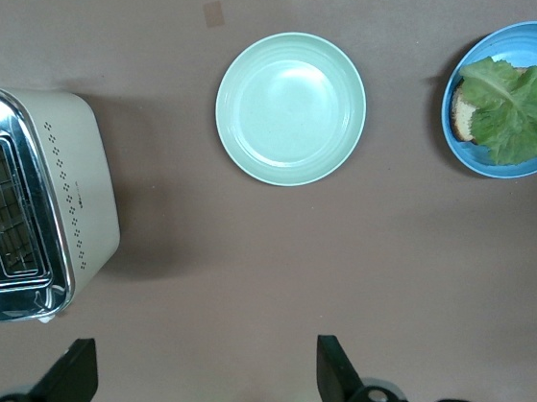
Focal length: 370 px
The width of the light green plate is 198 mm.
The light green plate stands 21 mm high.
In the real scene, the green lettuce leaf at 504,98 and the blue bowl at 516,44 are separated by 79 mm, point to point.
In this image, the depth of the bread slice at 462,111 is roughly 494 mm.
